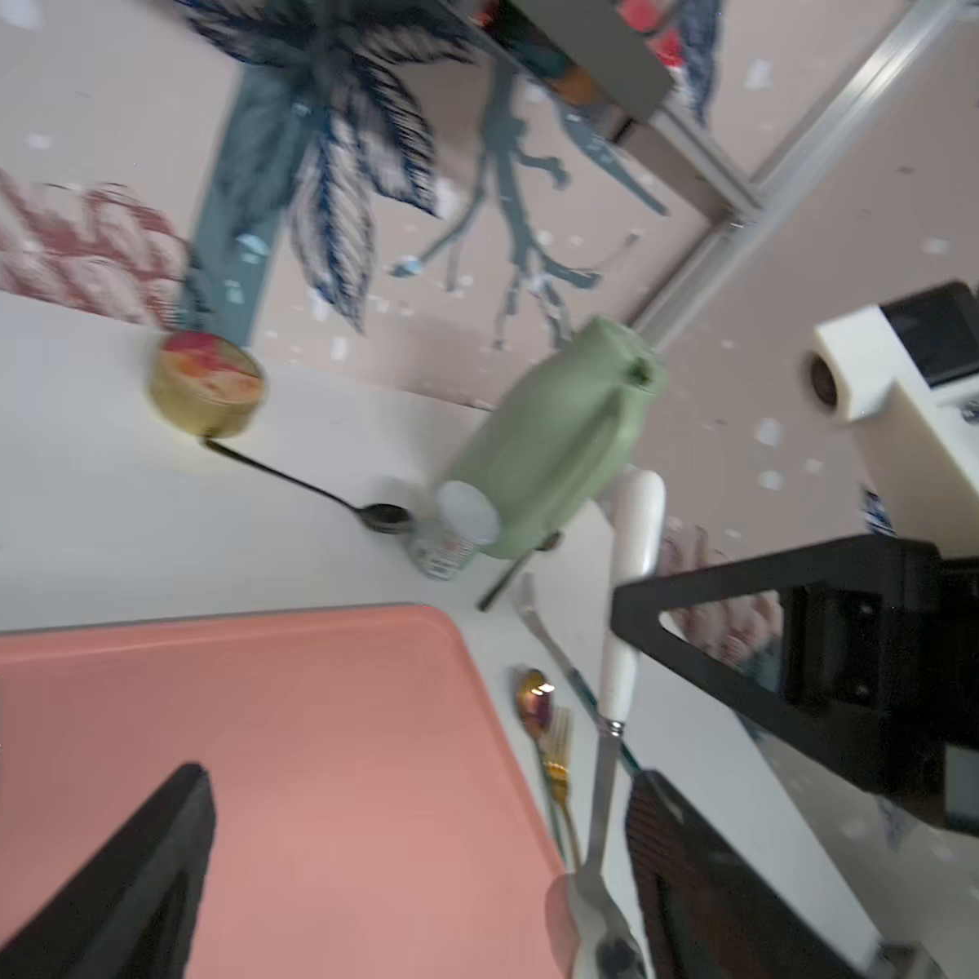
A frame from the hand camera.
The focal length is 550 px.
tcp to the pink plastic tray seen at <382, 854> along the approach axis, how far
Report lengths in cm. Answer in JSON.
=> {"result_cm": 14.5}
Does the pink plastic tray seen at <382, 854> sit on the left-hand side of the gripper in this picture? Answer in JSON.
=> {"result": true}
